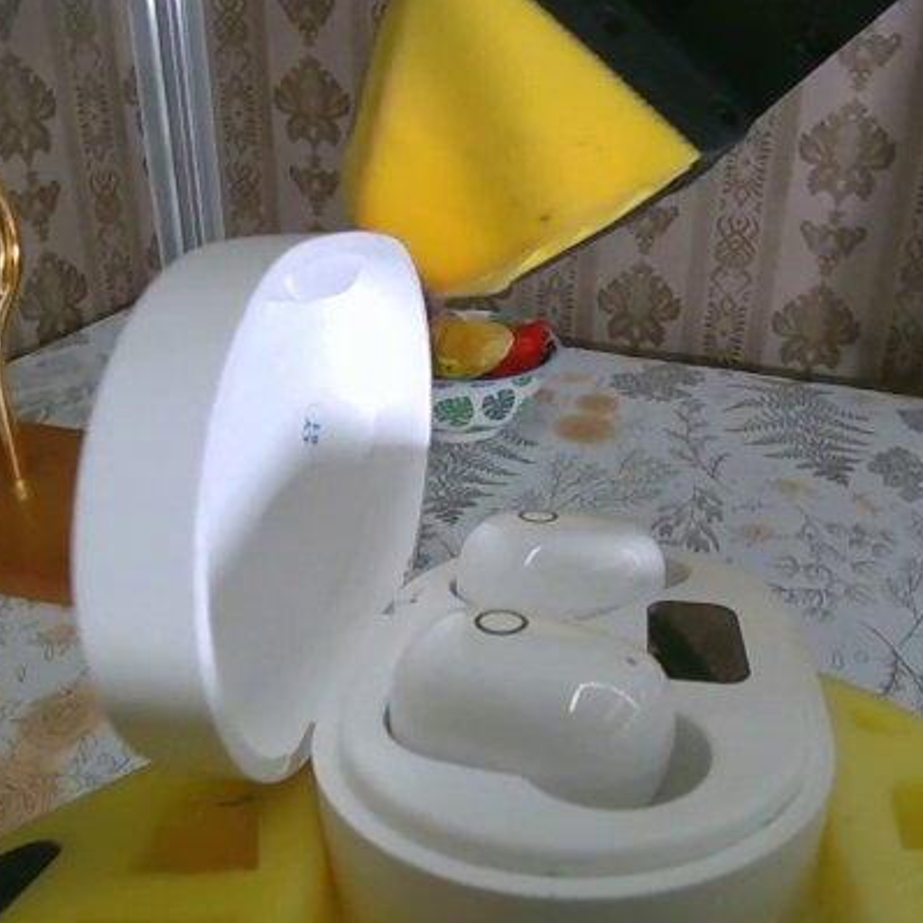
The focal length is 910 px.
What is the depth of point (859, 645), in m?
0.40
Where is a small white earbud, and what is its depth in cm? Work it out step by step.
Location: (550, 703)
Edge pixels: (401, 659), (671, 743)
Size in pixels = sqrt((671 - 401)**2 + (743 - 659)**2) = 283 px
Actual size ~ 2.0 cm
Distance from the camera = focal length * actual size / size in pixels = 910 * 2.0 / 283 = 6.4 cm
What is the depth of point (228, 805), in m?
0.07
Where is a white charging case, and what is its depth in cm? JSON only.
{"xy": [258, 437], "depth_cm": 7.1}
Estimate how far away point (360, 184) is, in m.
0.12
